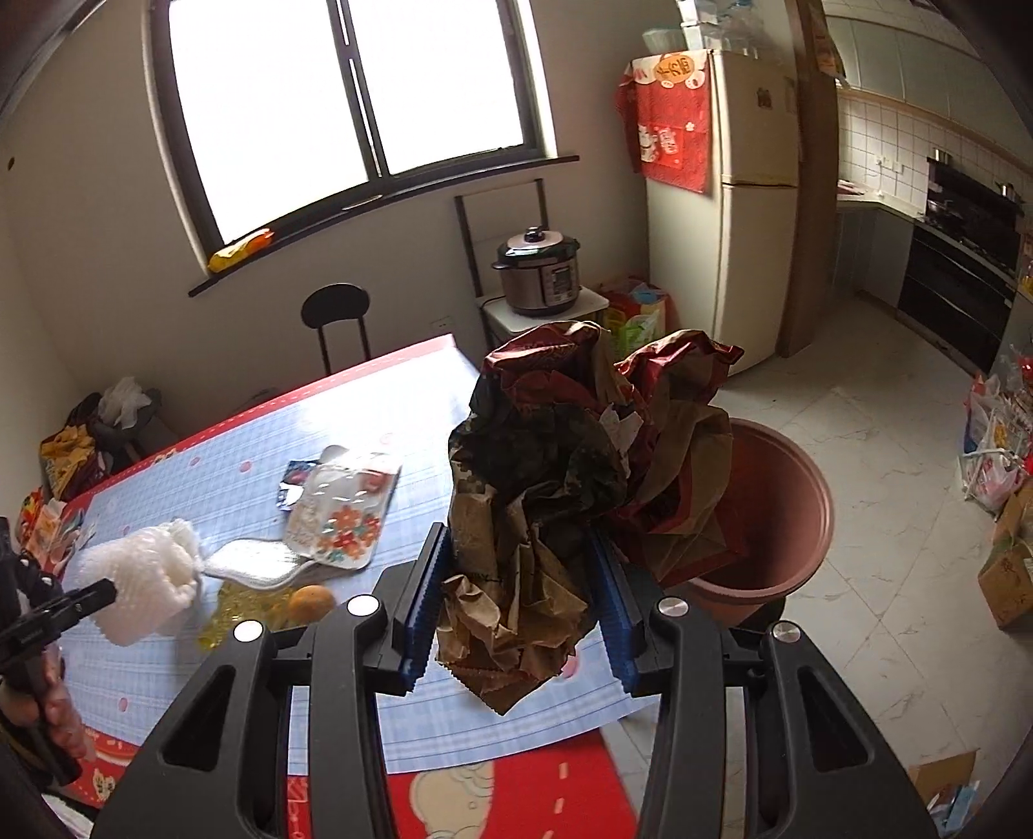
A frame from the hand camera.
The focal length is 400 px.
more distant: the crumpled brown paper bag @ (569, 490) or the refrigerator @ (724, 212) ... the refrigerator
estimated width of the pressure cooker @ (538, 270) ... 27.4 centimeters
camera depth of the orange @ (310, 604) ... 30.7 centimeters
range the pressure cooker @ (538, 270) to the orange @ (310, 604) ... 114.2 centimeters
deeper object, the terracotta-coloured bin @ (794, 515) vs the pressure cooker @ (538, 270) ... the pressure cooker
